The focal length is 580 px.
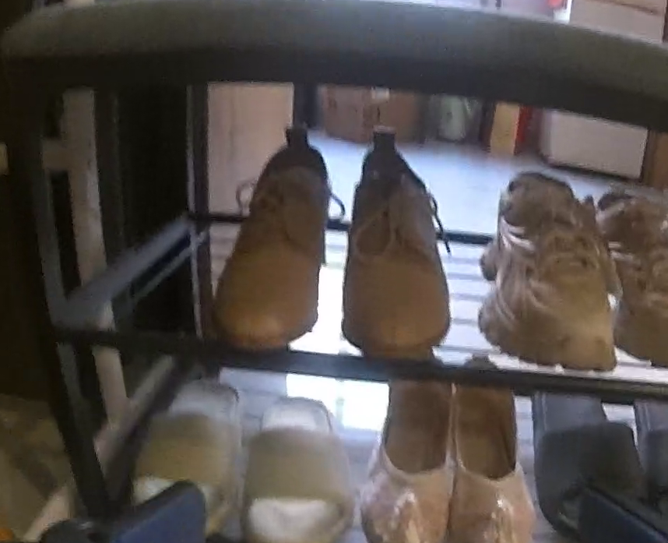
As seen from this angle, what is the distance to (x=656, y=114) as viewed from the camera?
290mm

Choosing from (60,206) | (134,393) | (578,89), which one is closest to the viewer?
(578,89)

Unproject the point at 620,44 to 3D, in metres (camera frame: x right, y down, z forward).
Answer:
(0.159, -0.135, 0.284)

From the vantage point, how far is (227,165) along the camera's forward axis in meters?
0.758

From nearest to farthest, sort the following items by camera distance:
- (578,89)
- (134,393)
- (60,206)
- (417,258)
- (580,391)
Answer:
(578,89) → (580,391) → (417,258) → (60,206) → (134,393)

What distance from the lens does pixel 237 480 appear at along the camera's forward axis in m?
0.520

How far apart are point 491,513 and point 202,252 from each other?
0.469 metres

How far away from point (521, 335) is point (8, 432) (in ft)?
2.151

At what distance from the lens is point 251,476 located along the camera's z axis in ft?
1.663

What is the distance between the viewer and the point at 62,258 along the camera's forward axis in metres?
0.563

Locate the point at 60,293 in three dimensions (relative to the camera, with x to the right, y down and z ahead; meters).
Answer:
(-0.208, 0.012, 0.405)

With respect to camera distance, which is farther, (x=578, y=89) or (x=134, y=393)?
(x=134, y=393)

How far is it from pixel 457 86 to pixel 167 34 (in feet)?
0.561

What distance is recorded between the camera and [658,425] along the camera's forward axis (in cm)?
58.0

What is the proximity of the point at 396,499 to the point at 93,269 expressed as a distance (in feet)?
1.176

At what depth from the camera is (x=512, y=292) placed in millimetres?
430

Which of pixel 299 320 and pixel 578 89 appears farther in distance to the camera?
pixel 299 320

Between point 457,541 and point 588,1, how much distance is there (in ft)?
8.728

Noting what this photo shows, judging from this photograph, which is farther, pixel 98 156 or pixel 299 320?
pixel 98 156

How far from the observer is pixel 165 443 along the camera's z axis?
518mm

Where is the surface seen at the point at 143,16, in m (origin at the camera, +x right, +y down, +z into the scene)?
(-0.117, -0.157, 0.317)

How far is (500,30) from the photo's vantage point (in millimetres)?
291

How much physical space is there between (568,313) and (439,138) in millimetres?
2772
